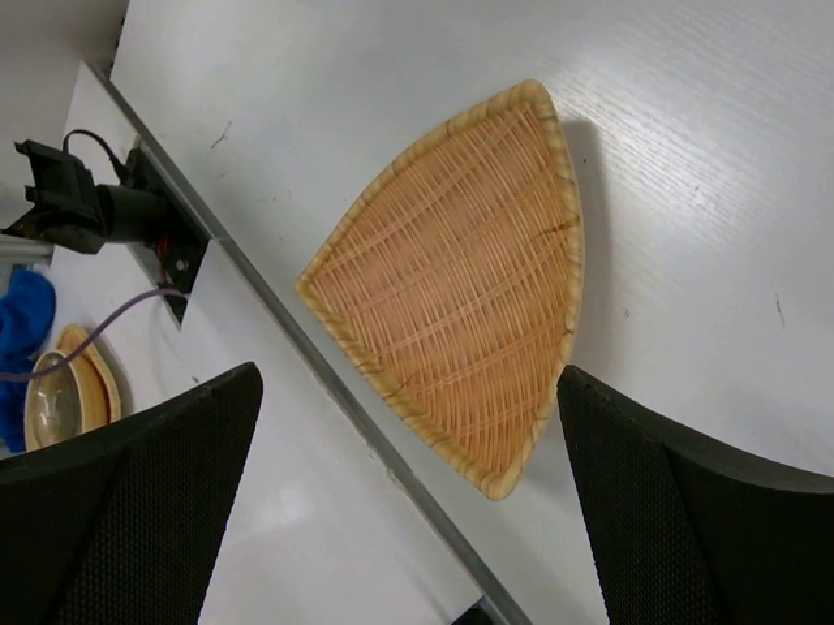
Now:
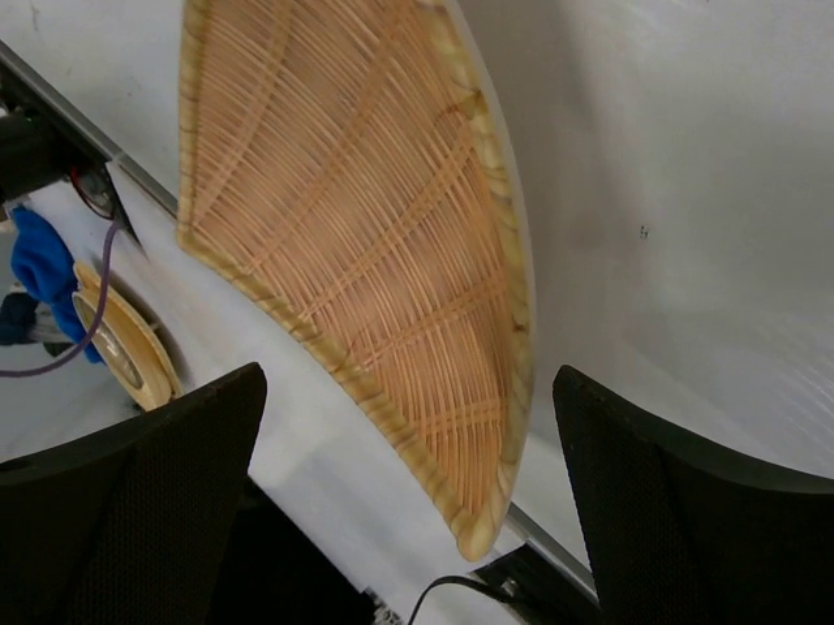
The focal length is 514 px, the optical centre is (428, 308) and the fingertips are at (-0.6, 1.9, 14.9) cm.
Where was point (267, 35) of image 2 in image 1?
[440, 183]
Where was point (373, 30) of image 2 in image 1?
[513, 192]
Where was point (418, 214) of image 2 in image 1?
[494, 294]
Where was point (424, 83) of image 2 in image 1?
[534, 220]
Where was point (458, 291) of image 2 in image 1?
[509, 340]
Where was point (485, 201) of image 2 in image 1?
[555, 277]
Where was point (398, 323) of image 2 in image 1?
[450, 367]
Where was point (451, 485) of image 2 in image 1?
[481, 462]
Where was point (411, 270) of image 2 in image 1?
[473, 330]
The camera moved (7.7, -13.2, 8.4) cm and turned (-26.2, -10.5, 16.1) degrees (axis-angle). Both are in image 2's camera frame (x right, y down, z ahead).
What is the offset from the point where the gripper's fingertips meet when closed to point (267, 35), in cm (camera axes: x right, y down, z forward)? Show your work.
Same point in image 1: (440, 183)
Lens distortion: small
Without the rotation = (440, 183) rotated by (26.2, 10.5, -16.1) degrees = (467, -137)
Shift in x = 467 − 267 = 200 px
Pixels from centre = 467 − 428 = 39 px
Depth = (focal length × move right − pixels from centre × move ahead) ÷ shift = (514 × 7.7 − 39 × 8.4) ÷ 200 = (3957.8 − 327.6) ÷ 200 = 3630.2 ÷ 200 = 18.2 cm
Right of the camera ≈ -5.7 cm
Down from the camera ≈ -9.9 cm
Offset = (right, down, depth) − fingertips = (-5.7, -9.9, 18.2) − (-0.6, 1.9, 14.9) = (-5.1, -11.8, 3.3) cm
Would closing now pinch that exact spot? no
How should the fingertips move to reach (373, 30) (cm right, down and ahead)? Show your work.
Same point in image 1: (513, 192)
Lens distortion: small
Without the rotation = (513, 192) rotated by (26.2, 10.5, -16.1) degrees = (564, -164)
Shift in y = -164 − 30 = -194 px
Pixels from centre = -164 − 308 = -472 px
Depth = (focal length × move down − pixels from centre × move ahead) ÷ shift = (514 × (-13.2) − (-472) × 8.4) ÷ (-194) = (-6784.8 − (-3964.8)) ÷ (-194) = -2820 ÷ (-194) = 14.5 cm
Right of the camera ≈ -1.6 cm
Down from the camera ≈ -8.0 cm
Offset = (right, down, depth) − fingertips = (-1.6, -8.0, 14.5) − (-0.6, 1.9, 14.9) = (-1.0, -9.9, -0.4) cm
Would closing now pinch that exact spot? no
